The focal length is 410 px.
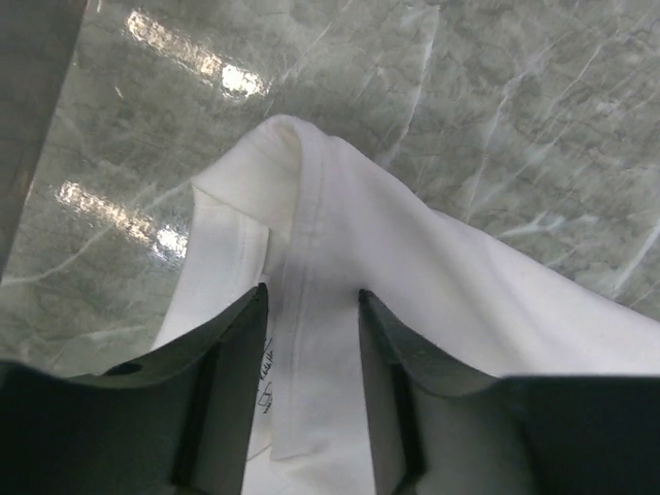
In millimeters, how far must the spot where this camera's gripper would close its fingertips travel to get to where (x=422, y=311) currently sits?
46

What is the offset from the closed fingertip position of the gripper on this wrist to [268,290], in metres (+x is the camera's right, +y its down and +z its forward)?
(-0.017, -0.002, 0.006)

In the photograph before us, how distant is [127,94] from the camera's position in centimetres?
13.4

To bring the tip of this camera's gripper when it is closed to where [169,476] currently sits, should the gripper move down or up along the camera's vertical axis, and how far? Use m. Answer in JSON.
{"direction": "down", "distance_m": 0.020}

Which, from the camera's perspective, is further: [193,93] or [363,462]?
[363,462]

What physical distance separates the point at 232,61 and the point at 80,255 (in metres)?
0.09

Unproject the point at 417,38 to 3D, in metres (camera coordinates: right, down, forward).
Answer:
(0.031, -0.074, 0.139)

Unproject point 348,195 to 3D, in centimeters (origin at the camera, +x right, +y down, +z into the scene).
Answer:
(0.7, -1.9, 14.2)

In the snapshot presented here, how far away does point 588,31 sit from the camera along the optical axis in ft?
0.48

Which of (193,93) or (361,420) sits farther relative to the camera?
(361,420)

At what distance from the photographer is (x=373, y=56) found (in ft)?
0.46

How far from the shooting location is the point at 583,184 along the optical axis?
16.3 centimetres

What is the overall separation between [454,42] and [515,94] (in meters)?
0.03

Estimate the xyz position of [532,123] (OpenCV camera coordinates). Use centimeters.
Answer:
(7.8, -4.8, 15.3)

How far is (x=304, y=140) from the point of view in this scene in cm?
13.2

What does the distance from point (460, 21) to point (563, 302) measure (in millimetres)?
117

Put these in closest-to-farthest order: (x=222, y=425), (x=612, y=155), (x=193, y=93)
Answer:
(x=222, y=425), (x=193, y=93), (x=612, y=155)

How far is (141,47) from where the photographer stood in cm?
13.1

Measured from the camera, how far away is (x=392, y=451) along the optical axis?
0.226ft

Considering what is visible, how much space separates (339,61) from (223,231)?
0.239 feet

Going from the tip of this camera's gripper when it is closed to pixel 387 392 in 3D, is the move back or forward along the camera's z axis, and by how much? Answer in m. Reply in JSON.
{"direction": "back", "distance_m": 0.076}

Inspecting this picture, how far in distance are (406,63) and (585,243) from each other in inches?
4.23

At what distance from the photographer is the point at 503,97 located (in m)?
0.15

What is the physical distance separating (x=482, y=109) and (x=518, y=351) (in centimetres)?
9.9

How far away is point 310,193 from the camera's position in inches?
5.43

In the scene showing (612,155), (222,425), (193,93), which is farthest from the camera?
(612,155)
